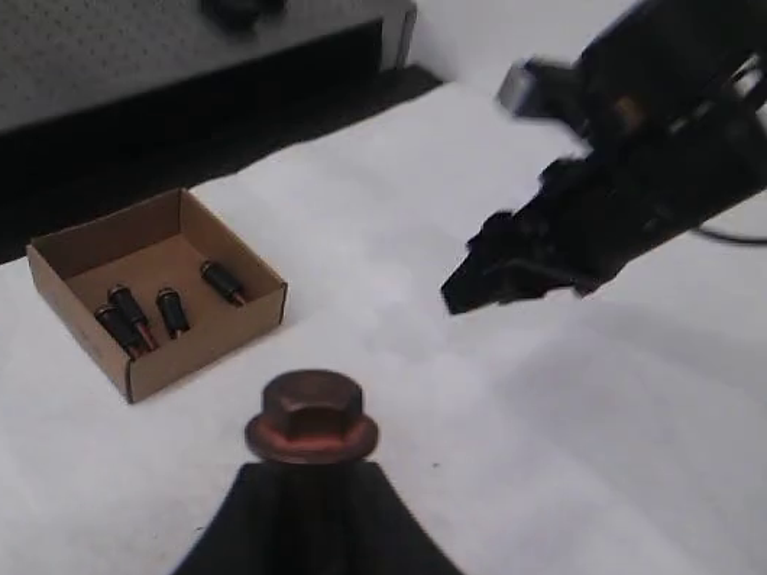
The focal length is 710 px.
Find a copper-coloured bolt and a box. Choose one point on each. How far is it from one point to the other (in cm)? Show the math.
Copper-coloured bolt: pixel (311, 420), depth ≈ 10.4 cm
Box: pixel (151, 246), depth ≈ 66.1 cm
Offset across the image ≈ 16.4 cm
Depth offset = 66.1 - 10.4 = 55.7 cm
Distance = √(offset across the image² + depth offset²) = √(16.4² + 55.7²) = 58.1 cm
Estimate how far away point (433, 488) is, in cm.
52.6
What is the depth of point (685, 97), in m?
0.337
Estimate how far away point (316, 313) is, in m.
0.632
